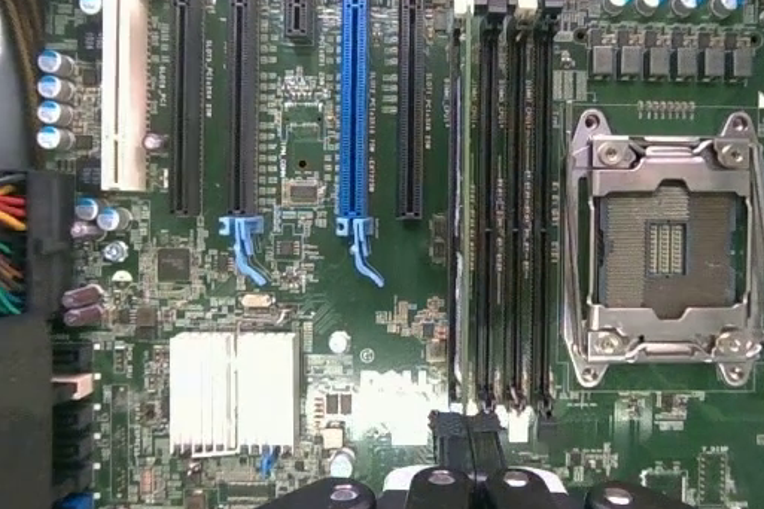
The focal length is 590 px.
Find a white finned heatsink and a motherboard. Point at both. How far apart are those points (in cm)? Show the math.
White finned heatsink: pixel (234, 384), depth ≈ 20.8 cm
Motherboard: pixel (472, 131), depth ≈ 21.7 cm
Offset in the image plane ≈ 12.5 cm
Depth offset = 21.7 − 20.8 = 0.9 cm
Distance = √(offset in the image plane² + depth offset²) = √(12.5² + 0.9²) = 12.5 cm
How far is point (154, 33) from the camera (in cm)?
21.5
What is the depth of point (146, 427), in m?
0.216
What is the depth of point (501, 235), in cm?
21.6
